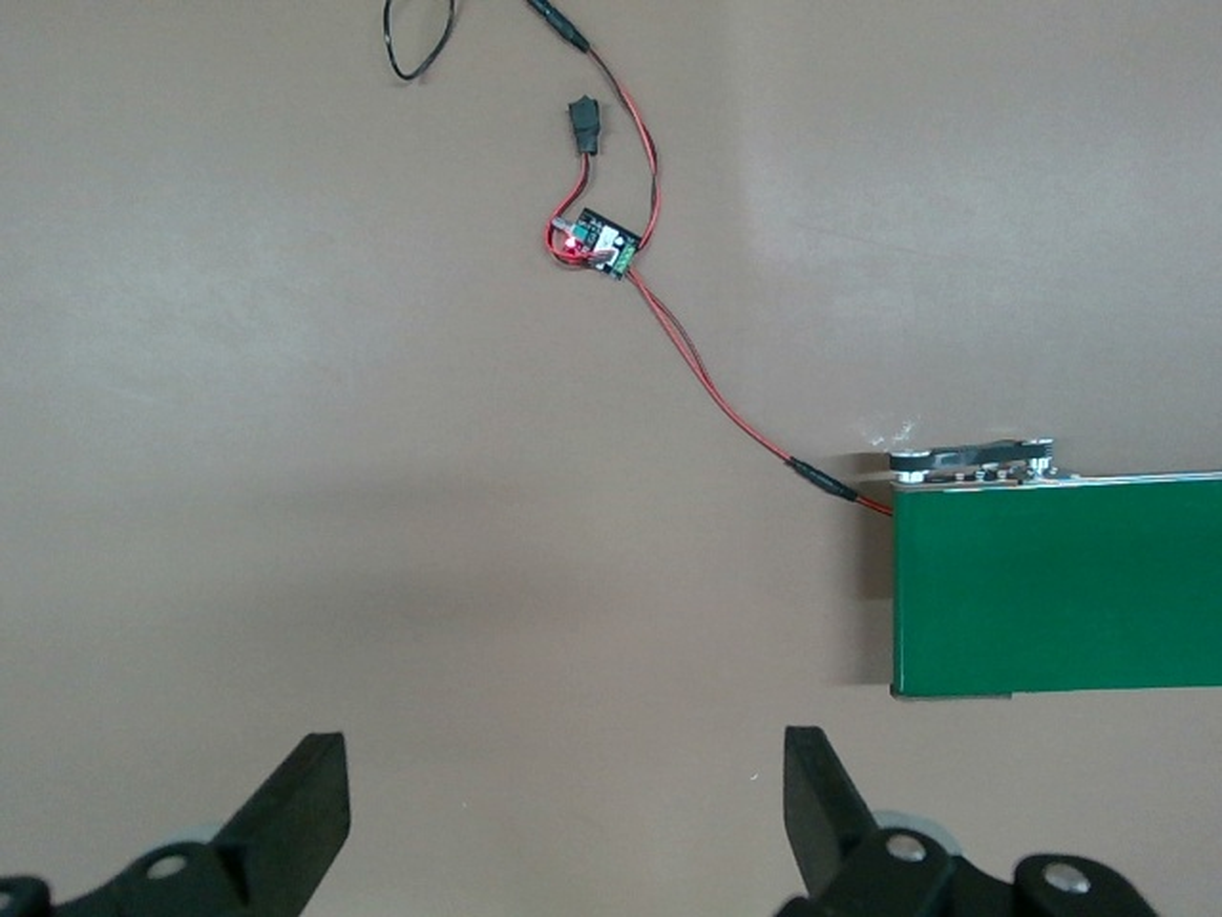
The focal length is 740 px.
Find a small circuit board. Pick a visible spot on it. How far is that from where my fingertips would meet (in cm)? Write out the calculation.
Where the fingertips would meet: at (570, 746), depth ≈ 16.4 cm
Small circuit board: at (600, 237), depth ≈ 54.4 cm
Forward = object depth - fingertip depth = 54.4 - 16.4 = 38.0 cm
Right of the fingertips ≈ -0.2 cm
Down from the fingertips ≈ -23.1 cm
Straight-line distance = sqrt(forward^2 + right^2 + down^2) = sqrt(38.0^2 + (-0.2)^2 + (-23.1)^2) = 44.5 cm
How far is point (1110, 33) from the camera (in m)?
0.515
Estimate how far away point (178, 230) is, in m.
0.570
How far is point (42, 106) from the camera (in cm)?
56.0
